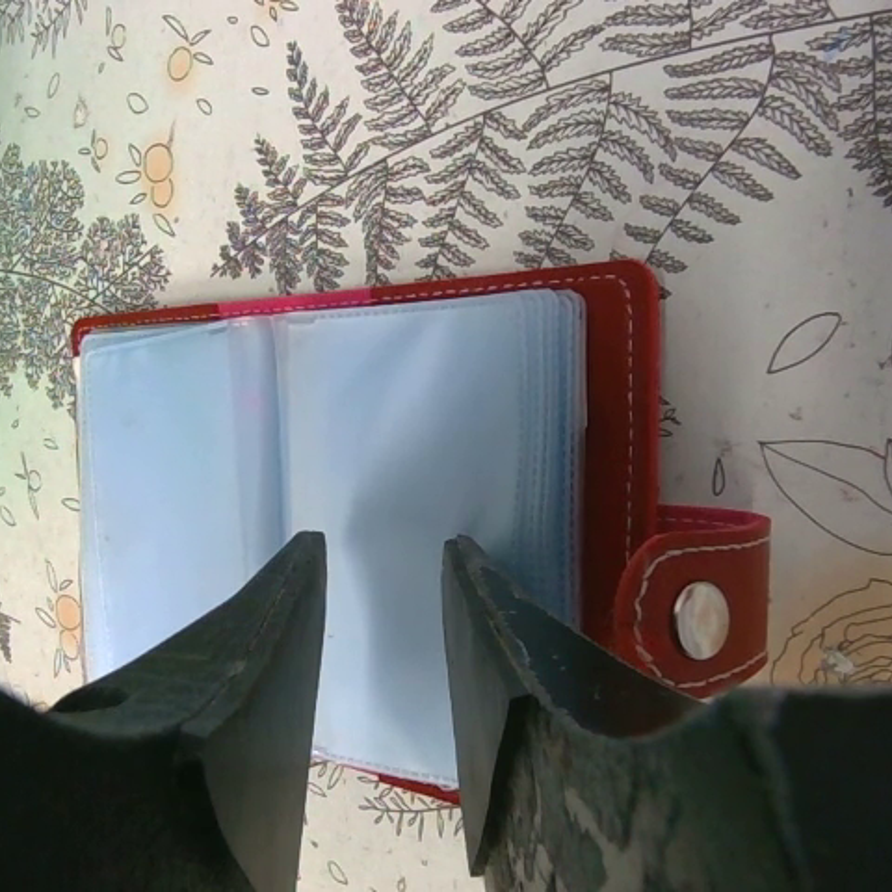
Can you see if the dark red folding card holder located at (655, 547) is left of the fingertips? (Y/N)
N

